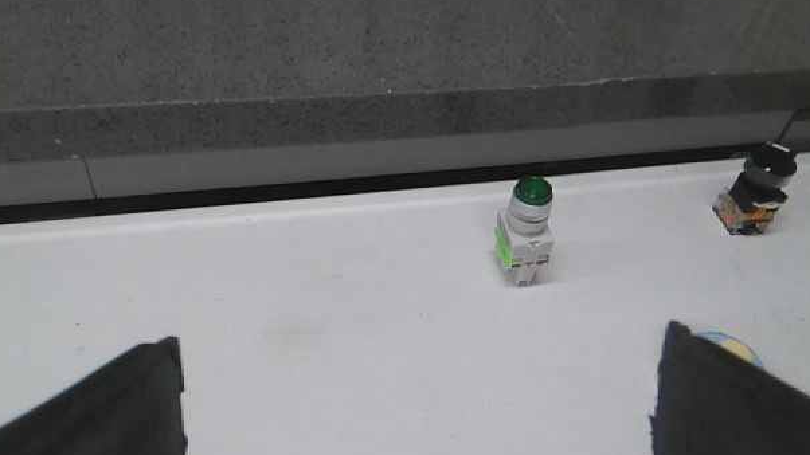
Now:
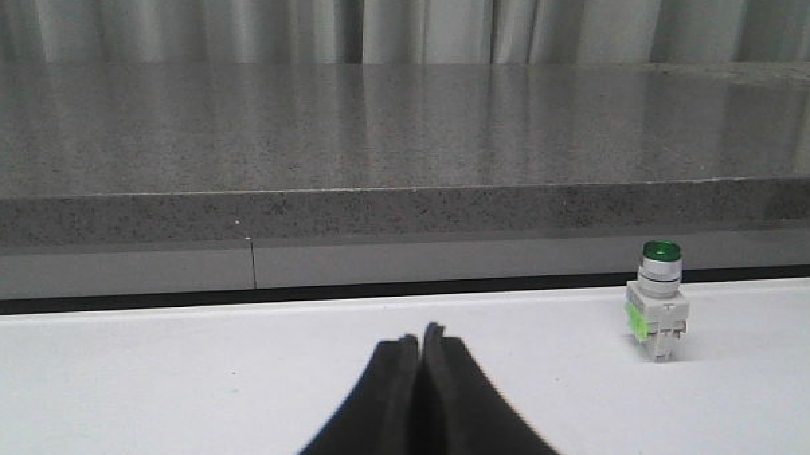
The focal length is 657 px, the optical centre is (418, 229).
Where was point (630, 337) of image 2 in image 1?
[497, 257]
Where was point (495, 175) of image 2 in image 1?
[367, 73]
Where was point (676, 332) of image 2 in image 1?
[539, 262]
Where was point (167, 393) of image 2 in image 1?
[2, 356]
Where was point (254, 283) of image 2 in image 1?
[94, 194]
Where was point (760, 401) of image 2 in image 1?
[607, 332]
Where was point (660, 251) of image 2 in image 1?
[531, 195]
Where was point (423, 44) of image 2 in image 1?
out of view
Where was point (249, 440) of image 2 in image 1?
hidden
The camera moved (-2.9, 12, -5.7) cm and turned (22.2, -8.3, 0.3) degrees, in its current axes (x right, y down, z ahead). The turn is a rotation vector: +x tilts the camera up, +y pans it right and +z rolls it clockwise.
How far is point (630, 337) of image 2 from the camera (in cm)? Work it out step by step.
Same point in image 1: (497, 257)
Lens distortion: small
With the camera's turn undone = (497, 257) rotated by (-22.2, 8.3, -0.3) degrees = (611, 535)
Parallax in y = 535 - 337 = 198 px
Pixels from centre = 535 - 229 = 306 px
Depth = (focal length * move down - pixels from centre * move ahead) / parallax = (657 * 12 - 306 * (-5.7)) / 198 = (7884 - (-1744.2)) / 198 = 9628.2 / 198 = 48.6 cm
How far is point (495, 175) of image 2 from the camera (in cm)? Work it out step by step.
Same point in image 1: (367, 73)
Lens distortion: small
With the camera's turn undone = (367, 73) rotated by (-22.2, 8.3, -0.3) degrees = (463, 332)
Parallax in y = 332 - 175 = 157 px
Pixels from centre = 332 - 229 = 103 px
Depth = (focal length * move down - pixels from centre * move ahead) / parallax = (657 * 12 - 103 * (-5.7)) / 157 = (7884 - (-587.1)) / 157 = 8471.1 / 157 = 54.0 cm
